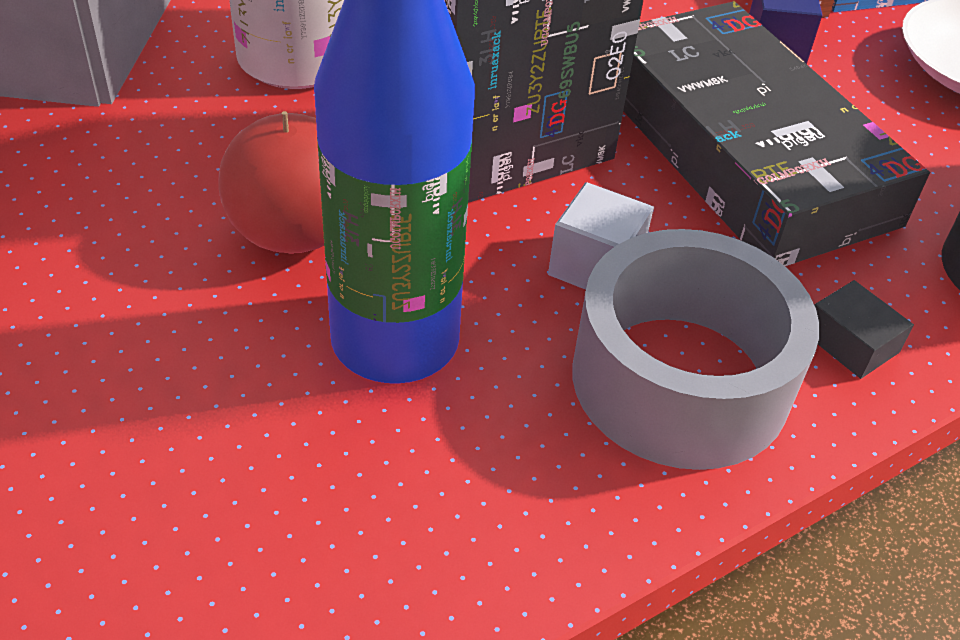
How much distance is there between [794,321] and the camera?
46.0 centimetres

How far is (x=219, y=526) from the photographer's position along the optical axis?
431 millimetres

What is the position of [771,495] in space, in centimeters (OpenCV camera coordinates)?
(12.2, 7.4, 45.6)

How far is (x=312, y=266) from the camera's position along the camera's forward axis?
1.754ft

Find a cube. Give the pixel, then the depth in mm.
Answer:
(790, 22), 661 mm

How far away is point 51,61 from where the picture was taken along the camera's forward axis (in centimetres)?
59.3

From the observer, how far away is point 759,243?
55.0 cm

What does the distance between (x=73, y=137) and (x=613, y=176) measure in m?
0.296

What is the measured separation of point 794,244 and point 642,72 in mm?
135

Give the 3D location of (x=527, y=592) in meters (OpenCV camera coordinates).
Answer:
(0.018, 0.105, 0.419)

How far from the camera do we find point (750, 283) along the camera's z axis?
488 mm

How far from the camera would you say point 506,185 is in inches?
22.74

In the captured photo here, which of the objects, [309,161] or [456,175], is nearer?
[456,175]

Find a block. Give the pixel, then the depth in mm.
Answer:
(594,231), 509 mm

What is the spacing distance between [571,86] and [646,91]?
0.074m

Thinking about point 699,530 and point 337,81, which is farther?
point 699,530

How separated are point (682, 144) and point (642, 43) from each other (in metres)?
0.071

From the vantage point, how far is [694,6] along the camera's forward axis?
2.371ft

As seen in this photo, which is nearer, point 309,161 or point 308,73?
point 309,161
